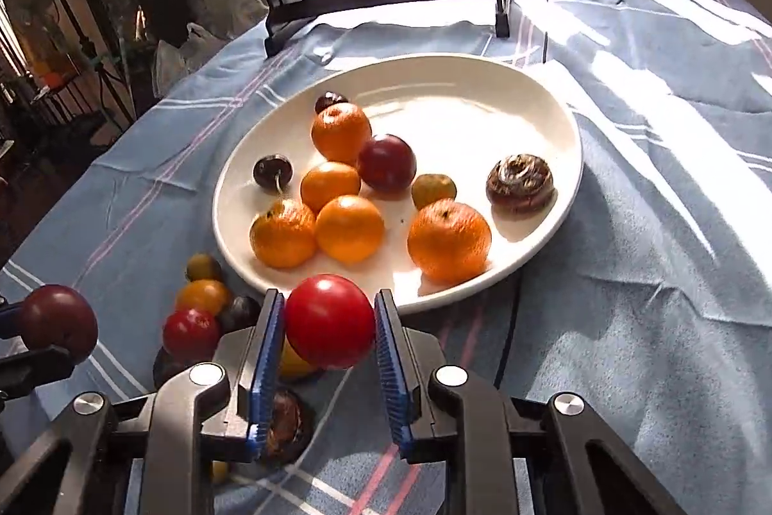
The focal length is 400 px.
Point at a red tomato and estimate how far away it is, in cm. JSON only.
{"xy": [329, 321], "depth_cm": 11.5}
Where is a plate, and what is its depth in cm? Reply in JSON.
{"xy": [572, 149], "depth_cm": 20.8}
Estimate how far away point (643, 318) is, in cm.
14.5
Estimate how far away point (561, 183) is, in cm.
20.0
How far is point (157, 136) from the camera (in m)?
0.475
